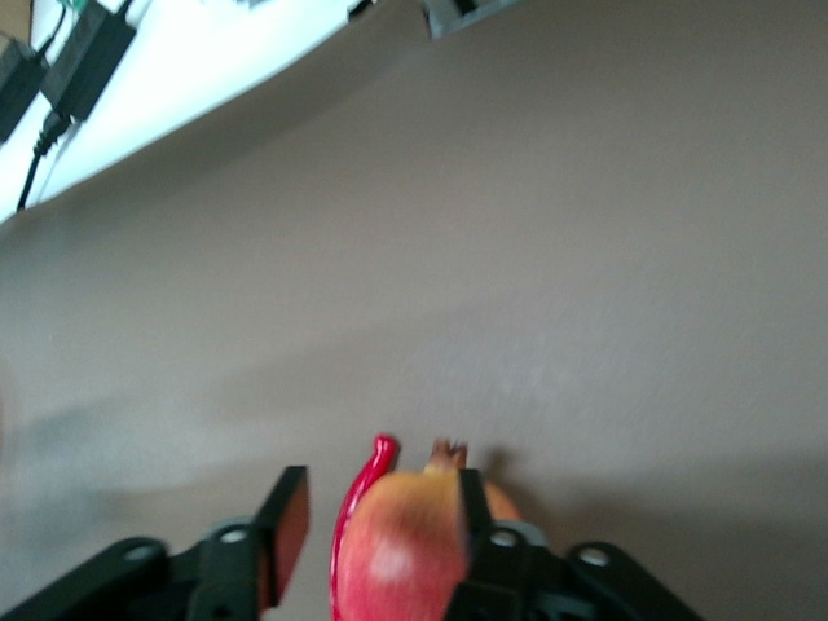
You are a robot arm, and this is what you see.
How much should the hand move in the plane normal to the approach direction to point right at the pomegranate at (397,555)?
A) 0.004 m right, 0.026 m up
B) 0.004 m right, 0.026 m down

B

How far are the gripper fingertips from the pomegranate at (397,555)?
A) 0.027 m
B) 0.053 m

A

